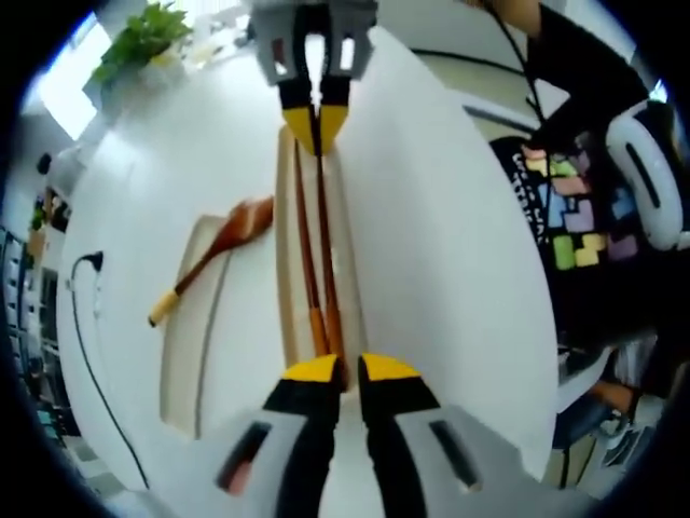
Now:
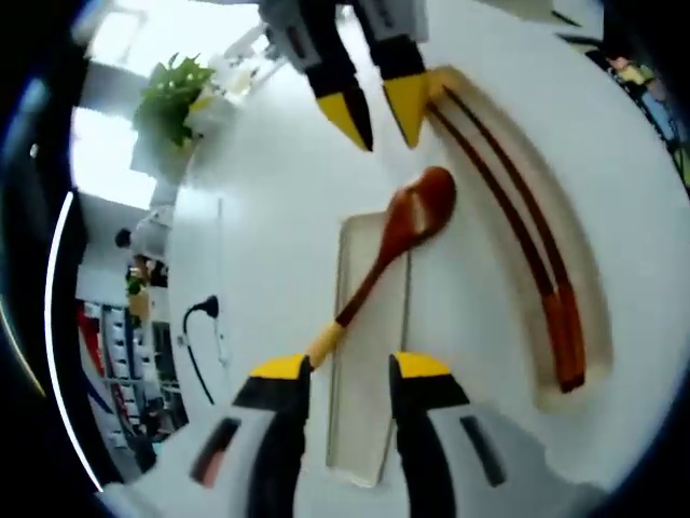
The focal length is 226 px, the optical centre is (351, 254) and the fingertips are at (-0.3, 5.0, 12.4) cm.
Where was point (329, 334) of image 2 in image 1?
[168, 298]
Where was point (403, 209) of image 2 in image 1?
[237, 219]
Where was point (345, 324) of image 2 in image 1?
[179, 293]
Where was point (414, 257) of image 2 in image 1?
[233, 255]
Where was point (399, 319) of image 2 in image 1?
[211, 299]
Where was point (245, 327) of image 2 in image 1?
[118, 283]
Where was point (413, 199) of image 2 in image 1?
[249, 213]
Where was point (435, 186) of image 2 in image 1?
[262, 208]
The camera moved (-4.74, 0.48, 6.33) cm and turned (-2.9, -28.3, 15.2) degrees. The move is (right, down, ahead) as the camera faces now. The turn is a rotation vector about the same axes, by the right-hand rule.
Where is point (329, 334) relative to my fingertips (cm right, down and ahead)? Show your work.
Same point in image 1: (168, 298)
Lens distortion: too large to triangulate
Estimated depth: about 16.0 cm
Right of the camera: about -1.6 cm
Down from the camera: about 5.9 cm
Offset = (right, down, depth) - fingertips = (-1.6, 5.9, 16.0) - (-0.3, 5.0, 12.4) = (-1.3, 0.9, 3.6) cm
Between the fingers? no
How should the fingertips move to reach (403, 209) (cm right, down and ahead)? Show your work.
Same point in image 1: (237, 219)
Lens distortion: too large to triangulate
Estimated depth: about 14.2 cm
Right of the camera: about 3.4 cm
Down from the camera: about -2.9 cm
Offset = (right, down, depth) - fingertips = (3.4, -2.9, 14.2) - (-0.3, 5.0, 12.4) = (3.7, -7.9, 1.8) cm
Between the fingers? no
